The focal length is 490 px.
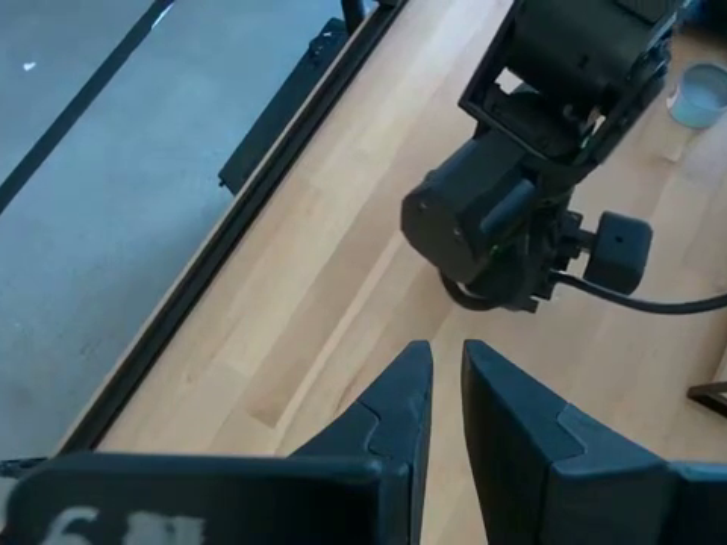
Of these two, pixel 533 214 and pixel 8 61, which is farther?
pixel 8 61

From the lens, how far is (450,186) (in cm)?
25.6

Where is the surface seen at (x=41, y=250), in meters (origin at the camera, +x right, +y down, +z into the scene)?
(-0.959, -0.065, 1.526)

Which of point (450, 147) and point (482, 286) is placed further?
point (450, 147)

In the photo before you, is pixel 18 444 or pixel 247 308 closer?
pixel 247 308

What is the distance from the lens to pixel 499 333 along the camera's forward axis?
488mm

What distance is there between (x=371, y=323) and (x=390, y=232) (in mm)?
103

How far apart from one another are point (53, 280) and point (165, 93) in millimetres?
684

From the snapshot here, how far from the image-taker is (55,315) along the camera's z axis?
57.24 inches

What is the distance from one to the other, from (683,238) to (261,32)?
1576mm

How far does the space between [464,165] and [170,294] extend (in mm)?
382

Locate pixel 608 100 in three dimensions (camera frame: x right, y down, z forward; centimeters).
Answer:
(12.2, -8.6, 23.5)

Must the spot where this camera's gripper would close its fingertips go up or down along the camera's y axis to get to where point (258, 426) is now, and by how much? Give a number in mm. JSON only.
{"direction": "down", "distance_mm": 132}

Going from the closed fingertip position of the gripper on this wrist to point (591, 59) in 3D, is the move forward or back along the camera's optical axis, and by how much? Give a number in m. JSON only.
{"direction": "forward", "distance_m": 0.116}

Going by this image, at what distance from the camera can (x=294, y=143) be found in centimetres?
57.5

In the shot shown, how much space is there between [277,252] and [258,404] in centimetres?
16.3

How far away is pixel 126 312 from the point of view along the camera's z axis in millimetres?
1425

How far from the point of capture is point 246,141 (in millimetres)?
1012

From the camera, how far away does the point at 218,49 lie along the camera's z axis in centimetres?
168.3

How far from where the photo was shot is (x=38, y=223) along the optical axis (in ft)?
5.111

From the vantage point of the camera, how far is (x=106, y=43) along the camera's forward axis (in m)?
1.752

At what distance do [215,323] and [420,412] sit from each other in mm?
487

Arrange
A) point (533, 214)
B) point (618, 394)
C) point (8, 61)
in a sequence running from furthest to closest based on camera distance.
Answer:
point (8, 61), point (618, 394), point (533, 214)

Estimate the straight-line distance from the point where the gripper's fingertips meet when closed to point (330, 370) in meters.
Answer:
0.402

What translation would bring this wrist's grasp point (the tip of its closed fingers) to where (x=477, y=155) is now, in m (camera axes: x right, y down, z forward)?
(0.044, -0.083, 0.152)

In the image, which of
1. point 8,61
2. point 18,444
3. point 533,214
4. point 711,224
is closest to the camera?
point 533,214

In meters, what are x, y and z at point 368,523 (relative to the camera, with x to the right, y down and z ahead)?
(0.000, 0.019, 0.036)
